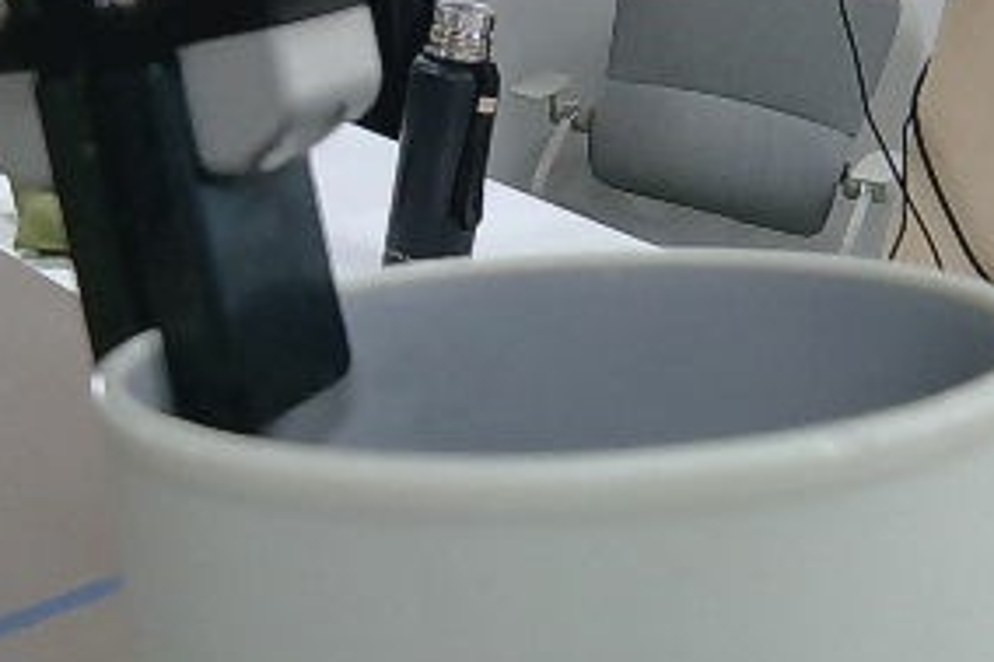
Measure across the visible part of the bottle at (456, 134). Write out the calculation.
Real span ≈ 6.5 cm
Opposite edges: (404, 127), (487, 139)
Span in the image = √((487 − 404)² + (139 − 127)²) = 84 px
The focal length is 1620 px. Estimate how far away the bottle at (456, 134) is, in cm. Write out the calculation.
Distance from the camera = focal length × real span / span in the image = 1620 × 6.5 / 84 = 125.4 cm
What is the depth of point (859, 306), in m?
0.175
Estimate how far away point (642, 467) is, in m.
0.110
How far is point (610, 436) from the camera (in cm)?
19.5
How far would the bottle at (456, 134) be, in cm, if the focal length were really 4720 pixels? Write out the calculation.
Distance from the camera = focal length × real span / span in the image = 4720 × 6.5 / 84 = 365.2 cm
